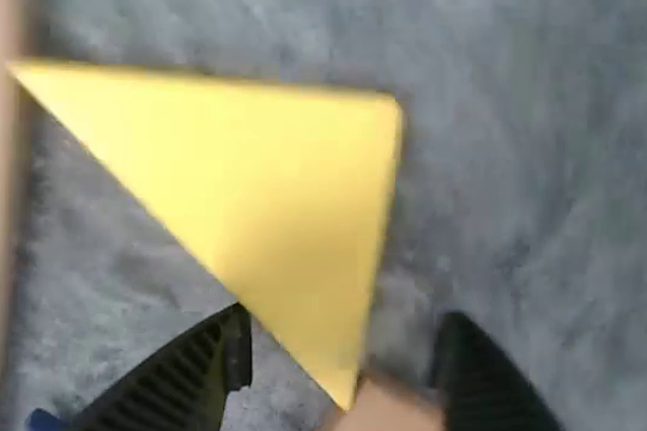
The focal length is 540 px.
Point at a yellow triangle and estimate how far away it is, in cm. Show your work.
Location: (268, 176)
Opposite edges: (178, 239), (329, 90)
Size in pixels = sqrt((329 - 178)^2 + (239 - 90)^2) = 212 px
True size: about 4.3 cm
Distance = focal length * true size / size in pixels = 540 * 4.3 / 212 = 11.0 cm
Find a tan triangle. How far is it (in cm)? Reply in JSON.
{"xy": [391, 428], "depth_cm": 13.3}
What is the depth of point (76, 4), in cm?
10.2
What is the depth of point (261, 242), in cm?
11.4
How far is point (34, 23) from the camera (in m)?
0.098
